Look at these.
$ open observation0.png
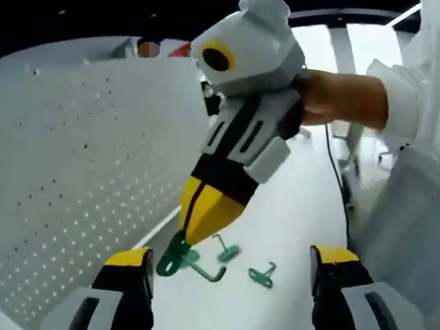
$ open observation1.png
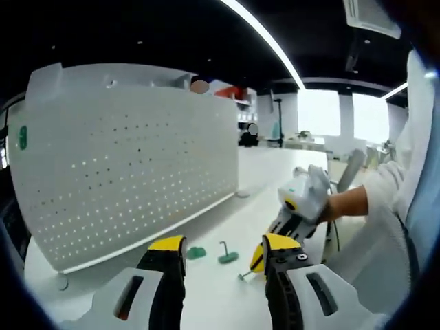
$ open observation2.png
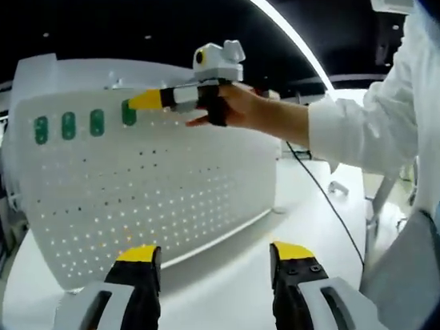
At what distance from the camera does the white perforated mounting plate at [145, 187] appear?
Around 287 mm
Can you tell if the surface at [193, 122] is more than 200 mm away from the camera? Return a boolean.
True
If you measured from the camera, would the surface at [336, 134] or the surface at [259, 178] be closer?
The surface at [336, 134]
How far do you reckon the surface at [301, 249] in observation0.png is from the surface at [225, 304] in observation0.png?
Around 145 mm
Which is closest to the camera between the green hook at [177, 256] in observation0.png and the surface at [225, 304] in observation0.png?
The green hook at [177, 256] in observation0.png
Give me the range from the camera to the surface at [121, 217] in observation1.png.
Around 256 mm
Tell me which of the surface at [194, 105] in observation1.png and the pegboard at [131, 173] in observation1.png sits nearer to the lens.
The pegboard at [131, 173] in observation1.png
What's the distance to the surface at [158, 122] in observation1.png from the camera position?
Around 303 mm
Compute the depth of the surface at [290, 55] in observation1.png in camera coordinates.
Around 2459 mm
